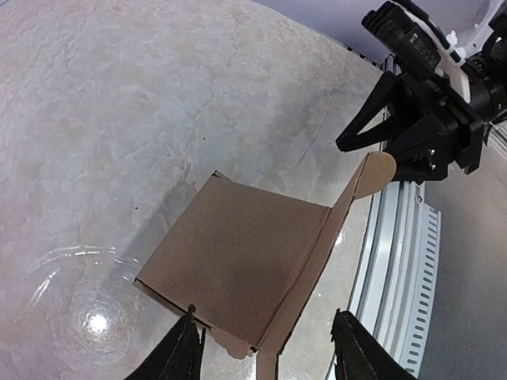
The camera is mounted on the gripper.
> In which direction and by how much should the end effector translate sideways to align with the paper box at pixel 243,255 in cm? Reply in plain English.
The horizontal offset in the image from the tool tip to the paper box at pixel 243,255 is 1.3 centimetres left.
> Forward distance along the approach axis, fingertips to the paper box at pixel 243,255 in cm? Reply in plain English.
For the fingertips to be even with the paper box at pixel 243,255, the arm must advance 8.0 centimetres.
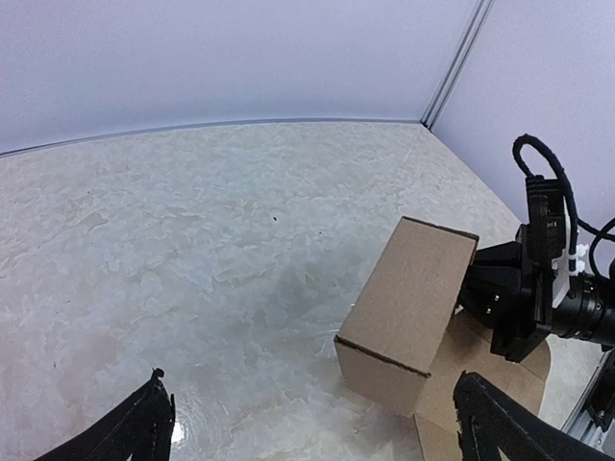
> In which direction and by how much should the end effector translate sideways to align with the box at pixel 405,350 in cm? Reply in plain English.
The horizontal offset in the image from the tool tip to the box at pixel 405,350 is 5.4 centimetres right.
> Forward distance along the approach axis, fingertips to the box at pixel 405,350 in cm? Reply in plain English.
For the fingertips to be even with the box at pixel 405,350, the arm must advance 6.9 centimetres.
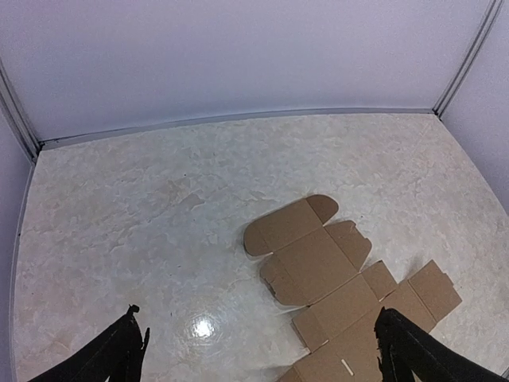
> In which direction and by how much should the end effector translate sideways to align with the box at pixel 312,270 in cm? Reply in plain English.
The horizontal offset in the image from the tool tip to the box at pixel 312,270 is 8.7 centimetres right.
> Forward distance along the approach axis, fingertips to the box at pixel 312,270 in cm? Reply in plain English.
For the fingertips to be even with the box at pixel 312,270, the arm must advance 25.8 centimetres.
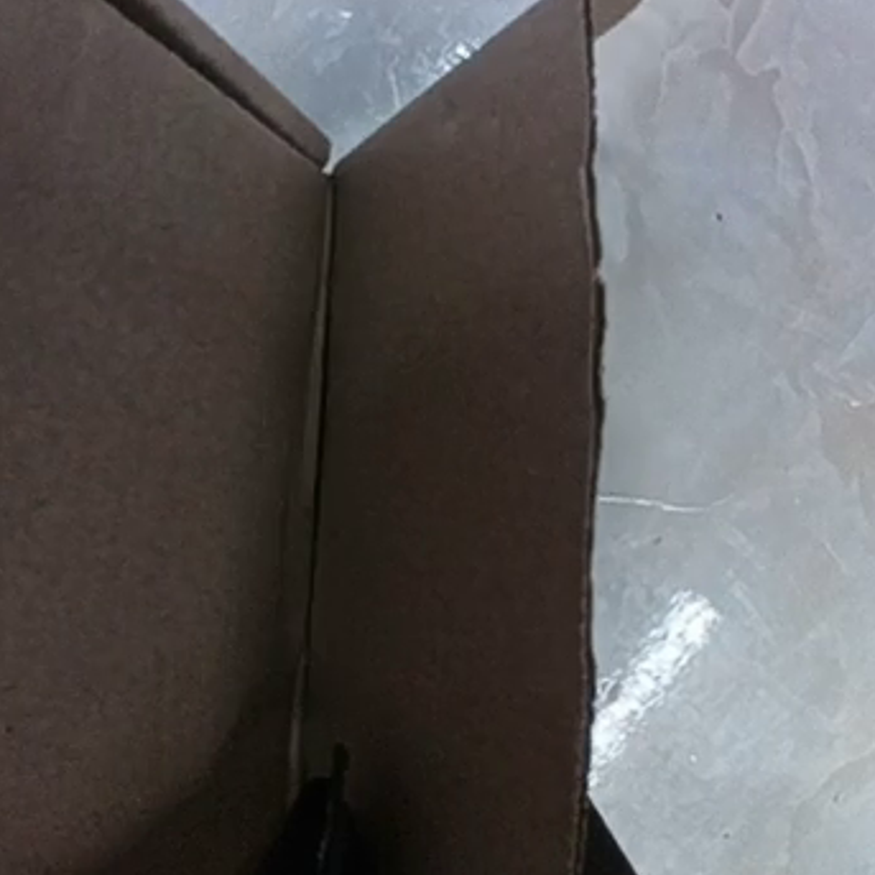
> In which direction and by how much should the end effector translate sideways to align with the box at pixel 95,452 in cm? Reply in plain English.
The horizontal offset in the image from the tool tip to the box at pixel 95,452 is 3.4 centimetres left.
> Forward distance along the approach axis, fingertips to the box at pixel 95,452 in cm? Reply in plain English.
For the fingertips to be even with the box at pixel 95,452, the arm must advance 1.1 centimetres.
